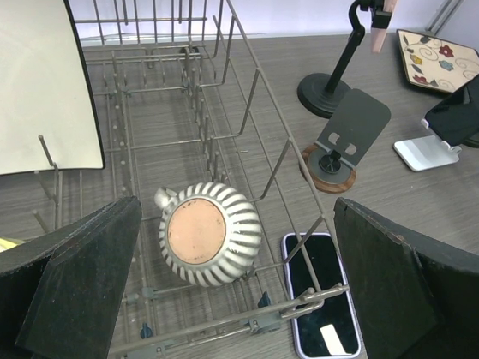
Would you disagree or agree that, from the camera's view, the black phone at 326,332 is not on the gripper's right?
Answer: Disagree.
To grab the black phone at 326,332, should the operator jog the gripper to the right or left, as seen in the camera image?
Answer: Right.
